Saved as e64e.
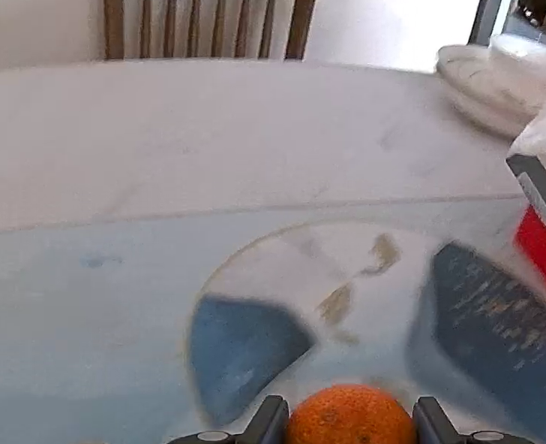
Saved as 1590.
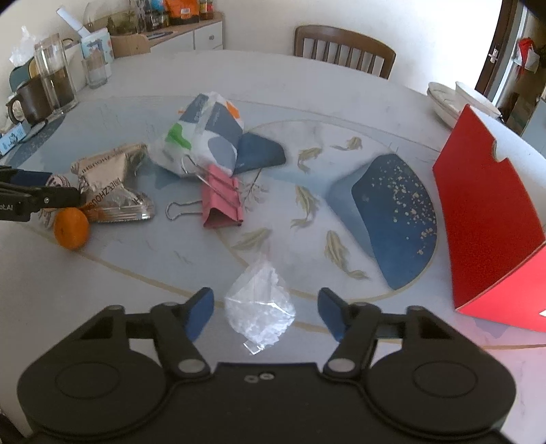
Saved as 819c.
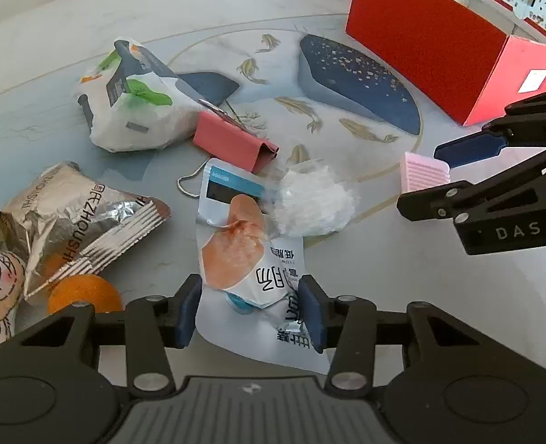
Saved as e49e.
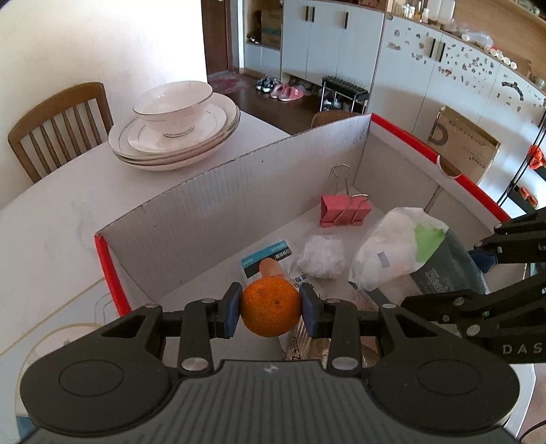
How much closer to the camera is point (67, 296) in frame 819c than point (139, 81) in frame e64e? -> 0.457 m
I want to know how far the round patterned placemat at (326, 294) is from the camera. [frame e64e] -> 0.348 m
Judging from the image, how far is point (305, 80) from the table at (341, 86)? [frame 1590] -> 0.072 m
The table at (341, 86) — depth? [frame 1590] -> 0.417 m
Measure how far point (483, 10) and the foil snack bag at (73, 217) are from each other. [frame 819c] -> 0.635 m
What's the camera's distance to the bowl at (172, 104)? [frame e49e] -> 0.315 m
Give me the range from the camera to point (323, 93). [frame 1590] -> 0.386 m
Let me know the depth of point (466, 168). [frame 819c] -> 0.259 m
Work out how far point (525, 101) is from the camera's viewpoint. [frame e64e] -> 0.578 m
